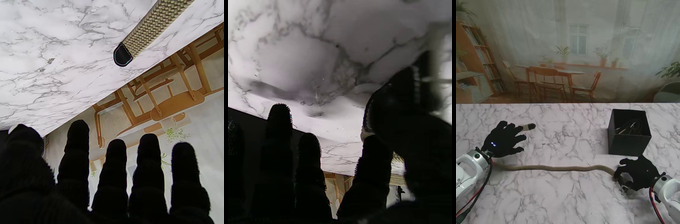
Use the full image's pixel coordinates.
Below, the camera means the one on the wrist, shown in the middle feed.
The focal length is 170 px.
What distance is the spot at pixel [325, 58] from the camera at in cm?
10.3 cm
Say the depth of the spot at pixel [443, 27]. (Unit: cm)
8.9 cm
Please report the distance between the lens and the spot at pixel [401, 192]. (Unit: cm)
151.3 cm
